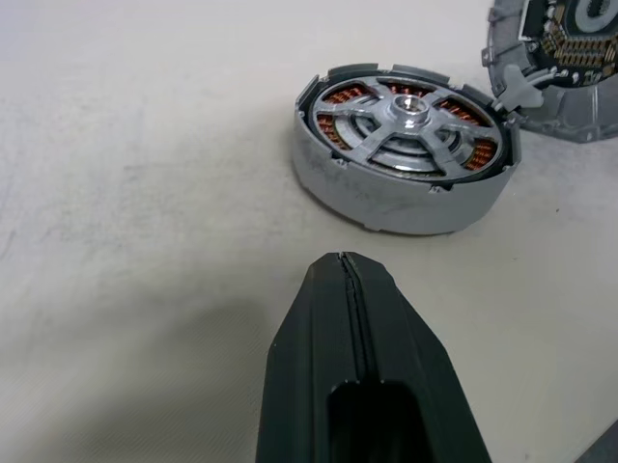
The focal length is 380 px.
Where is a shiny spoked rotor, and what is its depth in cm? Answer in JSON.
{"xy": [415, 129], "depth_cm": 15.4}
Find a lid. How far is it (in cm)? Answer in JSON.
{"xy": [550, 55], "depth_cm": 14.3}
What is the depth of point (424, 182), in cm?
13.3
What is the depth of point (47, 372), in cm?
10.2
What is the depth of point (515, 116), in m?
0.163
